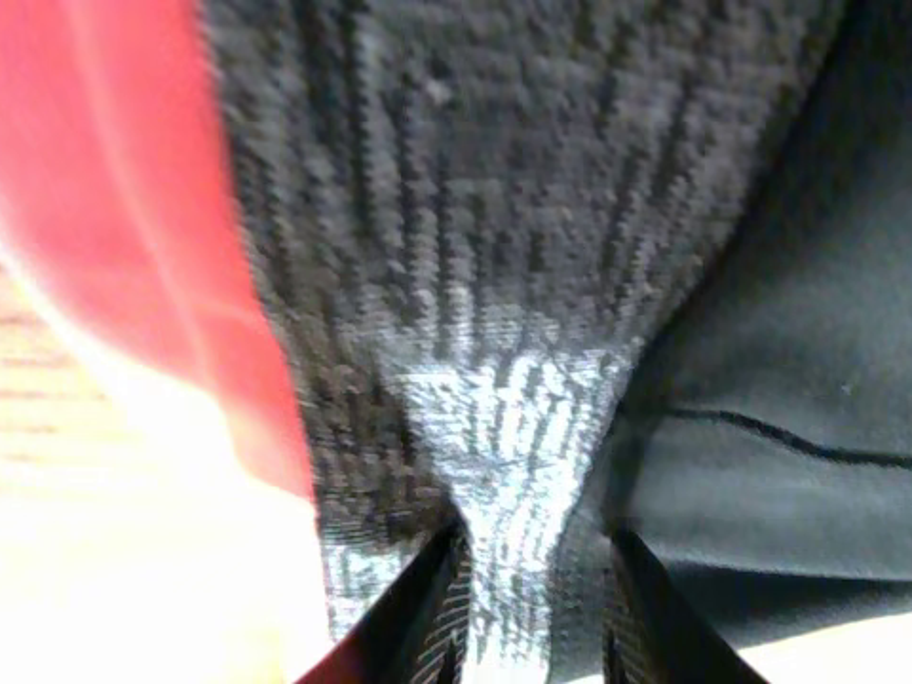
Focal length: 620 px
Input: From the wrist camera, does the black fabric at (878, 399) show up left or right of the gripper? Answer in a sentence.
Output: To bring the tool in line with the black fabric at (878, 399), nudge it right.
